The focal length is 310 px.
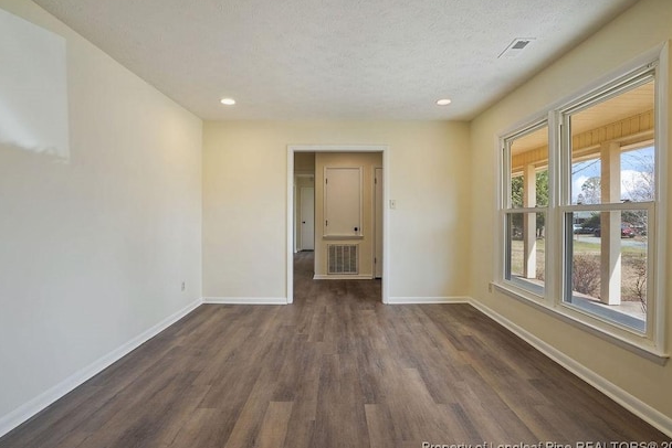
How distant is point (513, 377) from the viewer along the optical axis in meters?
2.19

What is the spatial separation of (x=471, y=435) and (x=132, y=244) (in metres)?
2.91

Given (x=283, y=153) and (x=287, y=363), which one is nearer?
(x=287, y=363)

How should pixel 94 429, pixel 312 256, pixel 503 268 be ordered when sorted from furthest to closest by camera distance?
pixel 312 256 > pixel 503 268 > pixel 94 429

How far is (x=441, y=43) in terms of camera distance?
7.31 feet

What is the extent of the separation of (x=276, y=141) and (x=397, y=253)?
219 centimetres

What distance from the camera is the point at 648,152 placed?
1.79 meters

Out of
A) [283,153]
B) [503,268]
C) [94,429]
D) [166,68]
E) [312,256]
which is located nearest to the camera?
[94,429]

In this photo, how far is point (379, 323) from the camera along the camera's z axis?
11.0 ft

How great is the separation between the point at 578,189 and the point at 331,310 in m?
2.81

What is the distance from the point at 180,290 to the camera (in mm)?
3580

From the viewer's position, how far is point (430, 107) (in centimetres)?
355

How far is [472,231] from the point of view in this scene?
4051 mm

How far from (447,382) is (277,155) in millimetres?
3190

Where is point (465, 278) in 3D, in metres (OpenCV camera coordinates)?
(1.77, 0.75, 4.15)

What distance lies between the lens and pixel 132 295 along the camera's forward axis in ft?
8.94

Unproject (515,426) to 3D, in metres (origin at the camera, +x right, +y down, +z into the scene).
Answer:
(1.00, 1.12, 1.68)

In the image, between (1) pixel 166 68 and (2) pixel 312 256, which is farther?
(2) pixel 312 256

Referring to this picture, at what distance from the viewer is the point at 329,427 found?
1.69m

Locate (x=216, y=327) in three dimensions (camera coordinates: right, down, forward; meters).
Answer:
(-1.27, 1.09, 3.26)

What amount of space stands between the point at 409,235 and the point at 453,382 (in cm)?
220

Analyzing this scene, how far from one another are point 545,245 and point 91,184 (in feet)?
12.1

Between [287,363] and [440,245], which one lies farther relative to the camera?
[440,245]
